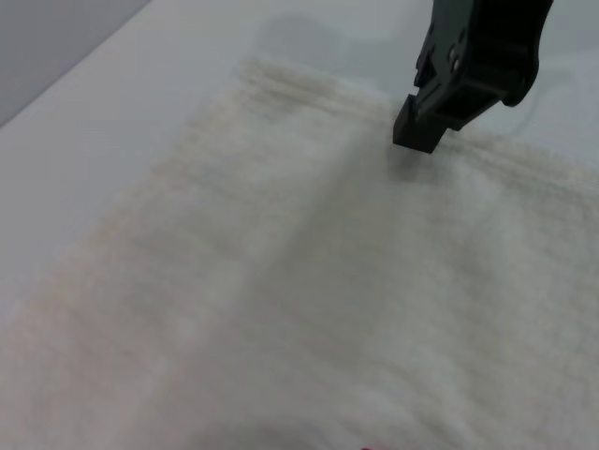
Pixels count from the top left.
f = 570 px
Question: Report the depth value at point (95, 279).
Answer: 0.275 meters.

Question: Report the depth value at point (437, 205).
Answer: 0.263 meters.

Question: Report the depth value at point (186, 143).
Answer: 0.321 meters.

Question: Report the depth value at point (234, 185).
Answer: 0.295 meters.

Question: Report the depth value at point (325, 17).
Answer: 0.369 meters.

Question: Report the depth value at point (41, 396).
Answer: 0.243 meters.

